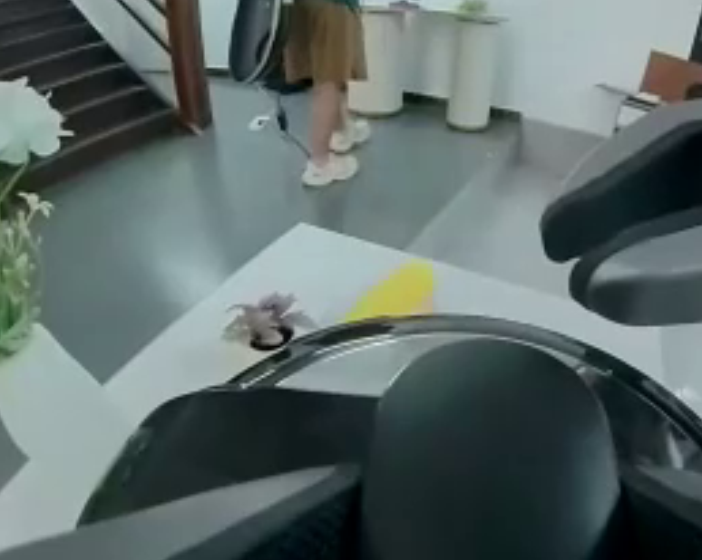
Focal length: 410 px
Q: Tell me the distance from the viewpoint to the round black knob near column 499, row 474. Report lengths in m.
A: approx. 0.089 metres
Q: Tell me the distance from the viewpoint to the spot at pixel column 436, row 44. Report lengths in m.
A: approx. 2.736 metres
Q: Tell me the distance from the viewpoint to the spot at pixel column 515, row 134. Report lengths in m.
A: approx. 2.551 metres
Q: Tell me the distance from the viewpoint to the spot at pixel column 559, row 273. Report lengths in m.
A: approx. 1.770 metres
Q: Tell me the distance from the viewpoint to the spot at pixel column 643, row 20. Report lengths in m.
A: approx. 1.902 metres
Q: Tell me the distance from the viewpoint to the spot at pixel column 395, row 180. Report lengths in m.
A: approx. 2.010 metres
